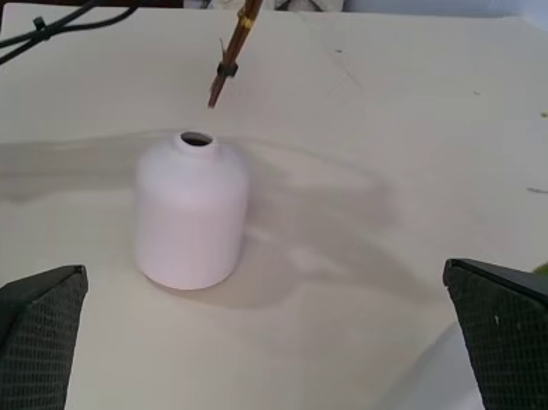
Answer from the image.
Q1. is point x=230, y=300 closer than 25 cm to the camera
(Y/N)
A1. N

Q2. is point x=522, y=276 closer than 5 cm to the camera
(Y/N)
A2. N

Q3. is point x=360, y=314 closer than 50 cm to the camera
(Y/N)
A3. Y

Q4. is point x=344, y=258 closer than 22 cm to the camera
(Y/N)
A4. N

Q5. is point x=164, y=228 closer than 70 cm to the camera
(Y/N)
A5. Y

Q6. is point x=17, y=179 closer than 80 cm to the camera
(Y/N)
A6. Y

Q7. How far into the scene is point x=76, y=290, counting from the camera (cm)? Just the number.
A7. 9.0

